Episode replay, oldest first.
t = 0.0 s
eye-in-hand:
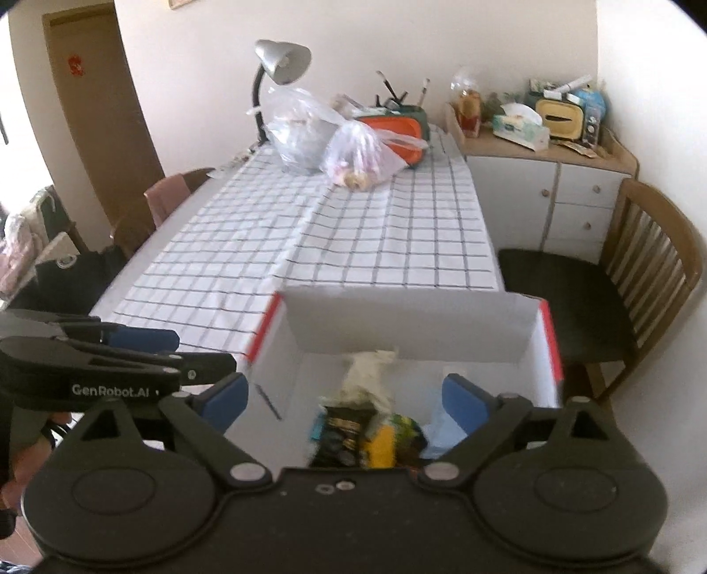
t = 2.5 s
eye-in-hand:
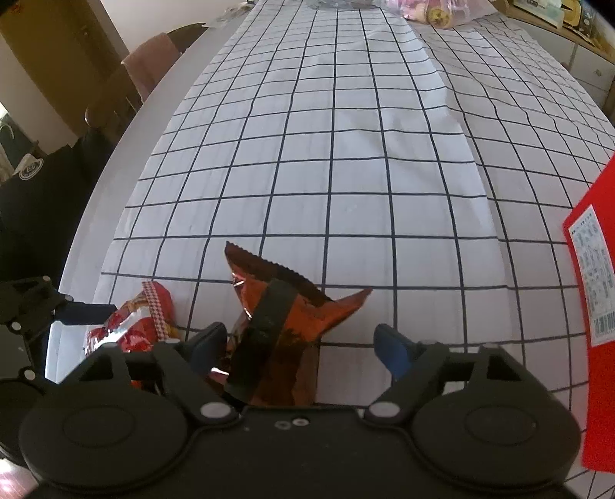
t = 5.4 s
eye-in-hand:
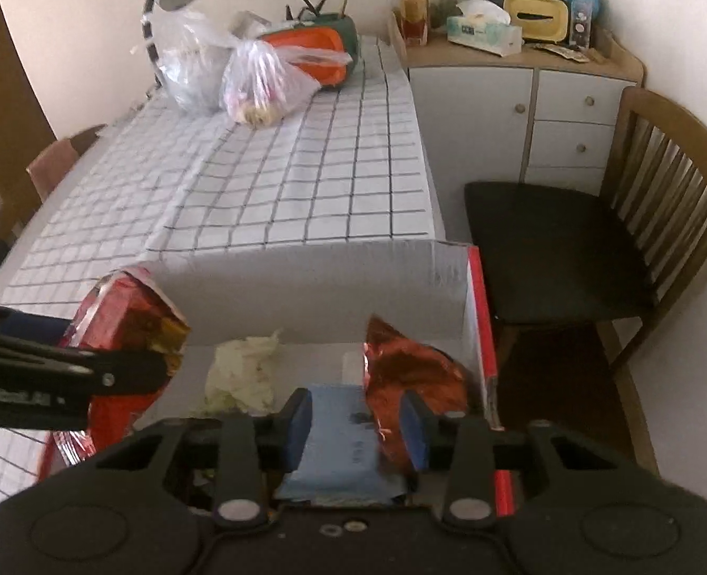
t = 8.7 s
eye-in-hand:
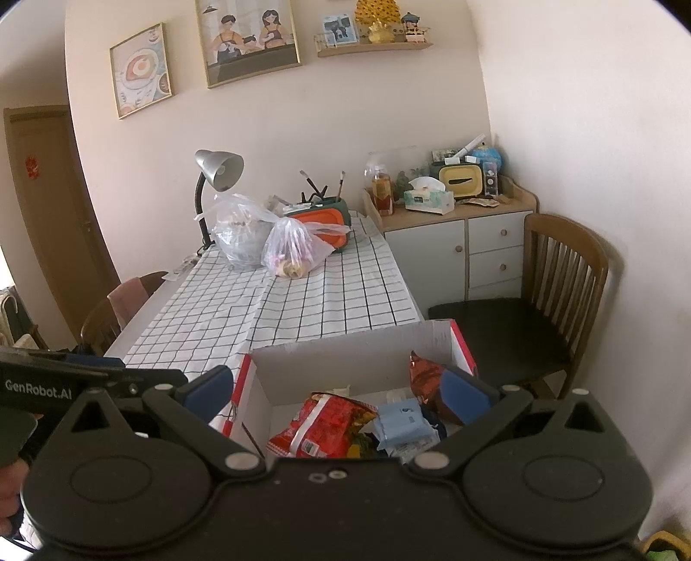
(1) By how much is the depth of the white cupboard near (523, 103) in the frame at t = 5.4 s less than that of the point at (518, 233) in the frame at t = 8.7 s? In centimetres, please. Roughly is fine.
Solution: 25 cm
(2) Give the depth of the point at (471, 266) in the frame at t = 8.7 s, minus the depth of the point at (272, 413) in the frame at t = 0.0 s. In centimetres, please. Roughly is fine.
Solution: 75 cm
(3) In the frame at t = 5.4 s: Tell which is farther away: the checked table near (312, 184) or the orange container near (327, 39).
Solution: the orange container
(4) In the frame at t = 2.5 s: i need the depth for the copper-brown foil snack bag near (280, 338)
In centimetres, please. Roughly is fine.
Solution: around 11 cm
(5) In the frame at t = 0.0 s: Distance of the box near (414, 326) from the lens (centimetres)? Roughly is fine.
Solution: around 34 cm
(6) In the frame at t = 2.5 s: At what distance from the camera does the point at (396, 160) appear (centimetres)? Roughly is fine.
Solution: around 22 cm
